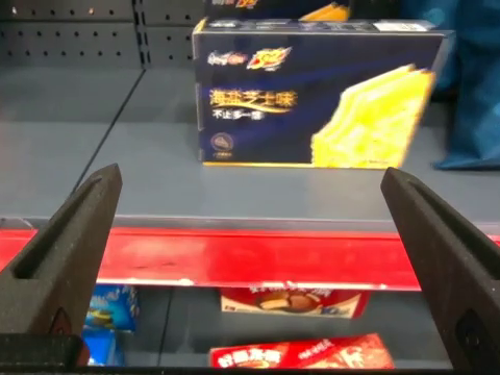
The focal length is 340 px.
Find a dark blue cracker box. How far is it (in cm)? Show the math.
Location: (316, 88)
Edges: (197, 94), (429, 94)
Size in pixels = 429 - 197 = 232 px
True size: about 16.6 cm
Distance from the camera = focal length * true size / size in pixels = 340 * 16.6 / 232 = 24.3 cm
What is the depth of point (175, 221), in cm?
23.9
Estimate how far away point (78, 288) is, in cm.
8.8
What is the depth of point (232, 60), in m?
0.23
